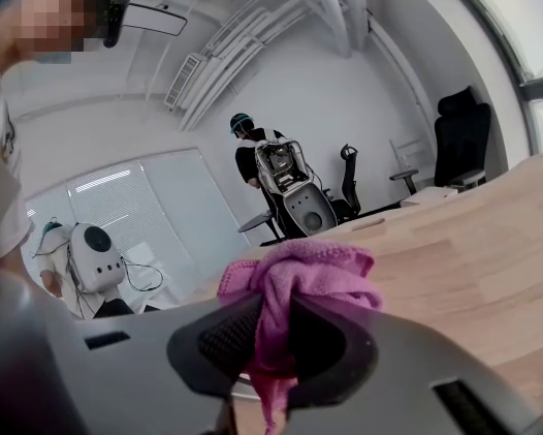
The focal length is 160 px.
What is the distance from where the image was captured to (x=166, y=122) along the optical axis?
7.069 feet

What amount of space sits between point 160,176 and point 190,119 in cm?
108.3

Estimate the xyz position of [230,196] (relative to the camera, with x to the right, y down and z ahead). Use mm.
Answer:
(-762, -384, 2842)

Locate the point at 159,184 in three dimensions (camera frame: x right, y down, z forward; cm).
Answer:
(-163.2, -47.3, 196.8)

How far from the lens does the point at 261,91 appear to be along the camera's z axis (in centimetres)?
185.9

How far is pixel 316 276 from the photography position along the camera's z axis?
96 mm

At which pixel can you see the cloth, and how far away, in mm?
(297, 275), 96 mm

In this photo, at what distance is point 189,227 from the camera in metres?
2.16

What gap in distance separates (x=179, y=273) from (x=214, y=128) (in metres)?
2.45

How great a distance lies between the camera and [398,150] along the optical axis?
53.30 inches

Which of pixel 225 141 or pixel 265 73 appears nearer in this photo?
pixel 265 73

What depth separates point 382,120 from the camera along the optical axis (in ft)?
4.34

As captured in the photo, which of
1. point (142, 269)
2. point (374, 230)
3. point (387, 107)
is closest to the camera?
point (374, 230)

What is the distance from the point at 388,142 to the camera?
4.545ft

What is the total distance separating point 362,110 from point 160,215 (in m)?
2.87

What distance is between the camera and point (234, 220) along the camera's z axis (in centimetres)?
279.2

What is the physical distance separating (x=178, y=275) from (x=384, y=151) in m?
3.02

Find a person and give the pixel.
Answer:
[252, 151]

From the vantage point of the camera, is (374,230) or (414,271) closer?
(414,271)
